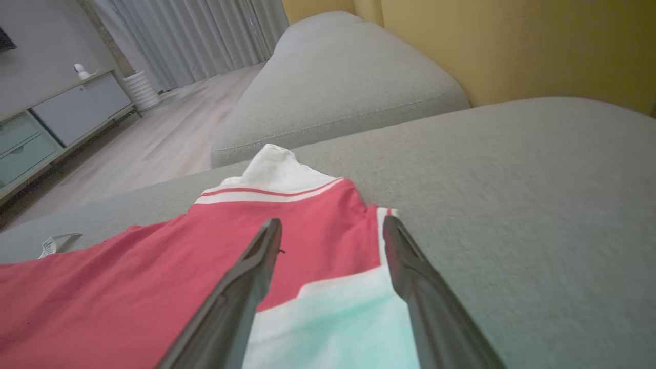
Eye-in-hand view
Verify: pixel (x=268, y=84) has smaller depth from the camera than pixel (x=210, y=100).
Yes
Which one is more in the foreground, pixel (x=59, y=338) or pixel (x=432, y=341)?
pixel (x=432, y=341)
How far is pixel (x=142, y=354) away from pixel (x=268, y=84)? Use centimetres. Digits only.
69.8
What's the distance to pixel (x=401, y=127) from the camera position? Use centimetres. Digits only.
32.3
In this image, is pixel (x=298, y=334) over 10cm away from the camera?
Yes
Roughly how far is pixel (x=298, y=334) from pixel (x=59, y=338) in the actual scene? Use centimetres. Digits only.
17.5
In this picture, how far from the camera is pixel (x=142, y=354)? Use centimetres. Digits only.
14.2
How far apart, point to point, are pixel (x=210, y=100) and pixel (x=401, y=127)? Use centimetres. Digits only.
250.3
